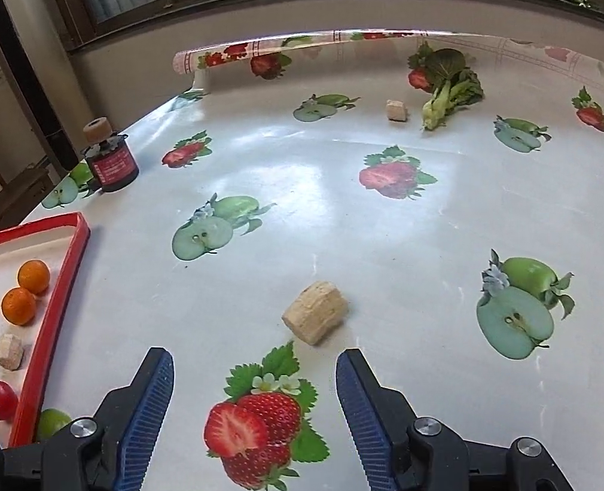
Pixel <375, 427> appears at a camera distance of 3.2 in.
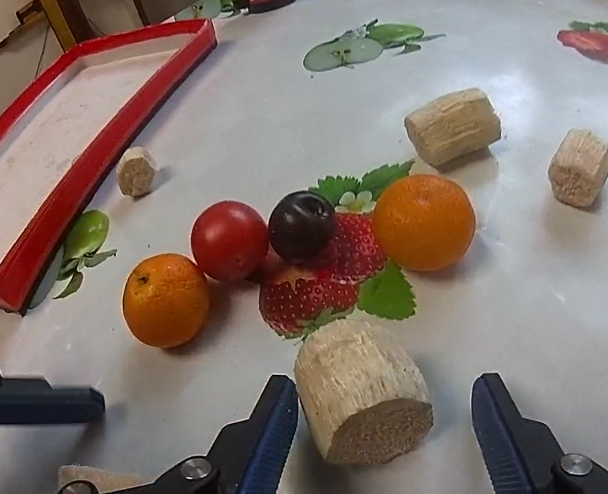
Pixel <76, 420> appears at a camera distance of 5.3 in.
